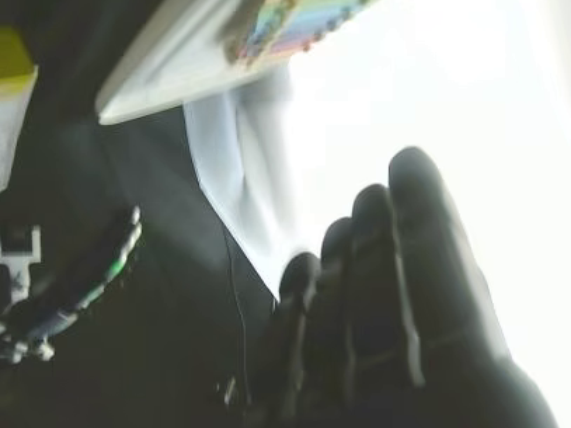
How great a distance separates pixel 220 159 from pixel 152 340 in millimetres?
333

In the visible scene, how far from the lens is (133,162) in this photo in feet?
2.560

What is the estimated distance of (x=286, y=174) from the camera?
2.215ft

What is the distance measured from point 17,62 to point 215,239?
0.538 m

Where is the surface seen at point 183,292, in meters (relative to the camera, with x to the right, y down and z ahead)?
(-0.180, 0.138, 0.770)

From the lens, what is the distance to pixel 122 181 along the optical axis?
77.5cm

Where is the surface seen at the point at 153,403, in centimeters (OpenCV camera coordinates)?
(-22.8, 32.7, 73.2)

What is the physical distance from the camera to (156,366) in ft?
2.441

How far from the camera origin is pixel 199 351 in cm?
75.3

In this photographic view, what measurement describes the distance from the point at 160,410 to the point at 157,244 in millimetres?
289

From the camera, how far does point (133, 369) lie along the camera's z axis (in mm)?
736

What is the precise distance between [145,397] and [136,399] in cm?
1.4

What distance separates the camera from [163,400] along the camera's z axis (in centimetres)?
73.7

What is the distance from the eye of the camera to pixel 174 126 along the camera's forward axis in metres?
0.775

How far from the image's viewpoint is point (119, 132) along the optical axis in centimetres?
78.1

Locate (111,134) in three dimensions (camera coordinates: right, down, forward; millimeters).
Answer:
(-301, -138, 777)
